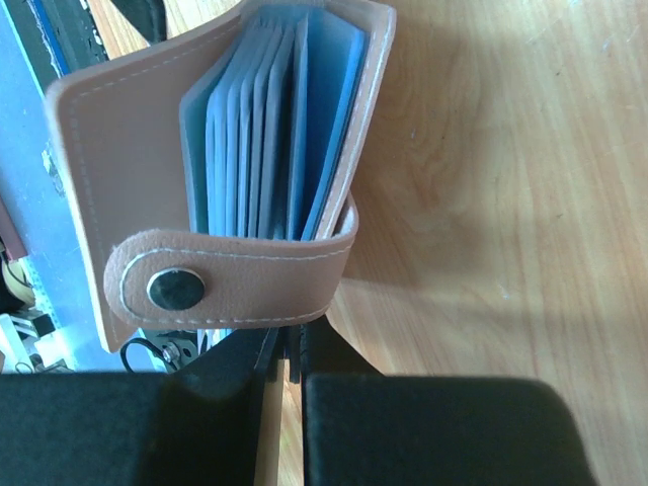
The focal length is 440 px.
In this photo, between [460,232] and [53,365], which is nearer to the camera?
[460,232]

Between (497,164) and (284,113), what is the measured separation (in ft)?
0.19

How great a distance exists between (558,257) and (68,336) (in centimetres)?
64.0

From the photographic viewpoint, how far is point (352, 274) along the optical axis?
0.542 feet

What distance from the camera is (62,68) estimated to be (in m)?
0.28

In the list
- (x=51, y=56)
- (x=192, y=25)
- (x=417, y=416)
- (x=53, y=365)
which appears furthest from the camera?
(x=53, y=365)

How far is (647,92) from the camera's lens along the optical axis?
0.09 metres

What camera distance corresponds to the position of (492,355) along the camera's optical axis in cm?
13.5

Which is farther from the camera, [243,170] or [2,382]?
[243,170]

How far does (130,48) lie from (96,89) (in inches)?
6.52

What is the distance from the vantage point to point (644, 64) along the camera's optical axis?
0.286 ft

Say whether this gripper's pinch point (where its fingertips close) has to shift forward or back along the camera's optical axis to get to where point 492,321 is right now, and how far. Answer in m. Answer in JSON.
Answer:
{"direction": "back", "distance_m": 0.018}

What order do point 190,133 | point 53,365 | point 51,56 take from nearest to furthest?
1. point 190,133
2. point 51,56
3. point 53,365

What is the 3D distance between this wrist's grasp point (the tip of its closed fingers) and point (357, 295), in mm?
29

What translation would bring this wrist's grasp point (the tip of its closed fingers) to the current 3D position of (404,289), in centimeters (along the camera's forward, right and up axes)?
(0.1, 3.8, 0.3)

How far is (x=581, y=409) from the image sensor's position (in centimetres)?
12.1

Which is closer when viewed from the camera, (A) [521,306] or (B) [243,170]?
(B) [243,170]

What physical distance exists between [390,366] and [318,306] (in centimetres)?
8.9

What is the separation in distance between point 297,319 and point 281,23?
0.07 m

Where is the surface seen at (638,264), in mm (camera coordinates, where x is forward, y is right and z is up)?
(100, 71, -5)

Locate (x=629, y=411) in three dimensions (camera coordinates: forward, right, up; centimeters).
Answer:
(11.3, 7.8, -4.3)

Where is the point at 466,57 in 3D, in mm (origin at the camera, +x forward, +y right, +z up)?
(109, 36, 47)

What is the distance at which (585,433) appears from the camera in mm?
123

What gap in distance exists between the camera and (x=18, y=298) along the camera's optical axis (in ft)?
2.83

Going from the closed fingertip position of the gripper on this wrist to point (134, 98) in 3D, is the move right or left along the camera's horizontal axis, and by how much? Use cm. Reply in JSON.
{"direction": "left", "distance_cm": 2.8}

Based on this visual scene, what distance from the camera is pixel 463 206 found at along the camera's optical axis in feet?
0.41

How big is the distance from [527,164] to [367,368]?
66 millimetres
